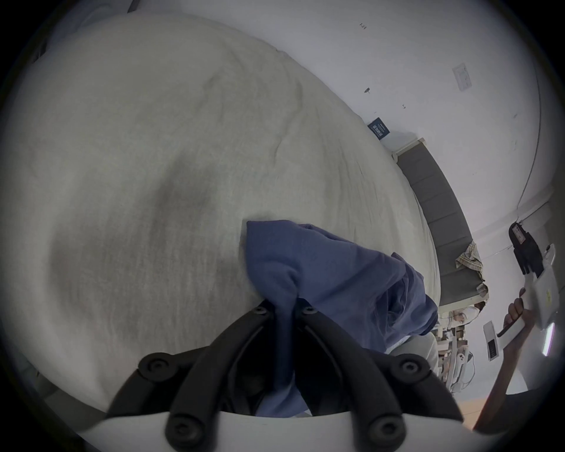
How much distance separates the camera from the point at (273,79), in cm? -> 26
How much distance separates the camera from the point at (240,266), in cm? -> 11
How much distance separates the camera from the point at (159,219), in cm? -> 9
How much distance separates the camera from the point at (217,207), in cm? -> 12
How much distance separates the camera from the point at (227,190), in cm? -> 13
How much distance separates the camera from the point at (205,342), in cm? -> 8
